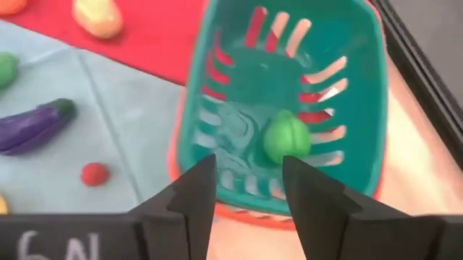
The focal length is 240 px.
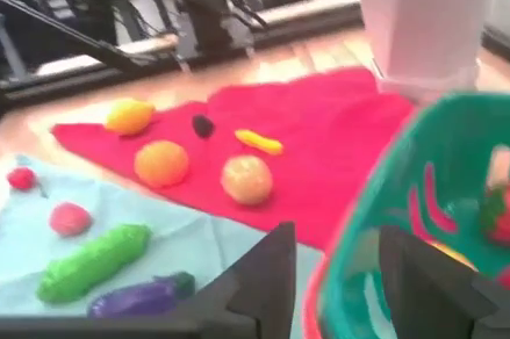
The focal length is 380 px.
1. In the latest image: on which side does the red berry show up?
Left.
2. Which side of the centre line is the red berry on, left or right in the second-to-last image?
Left.
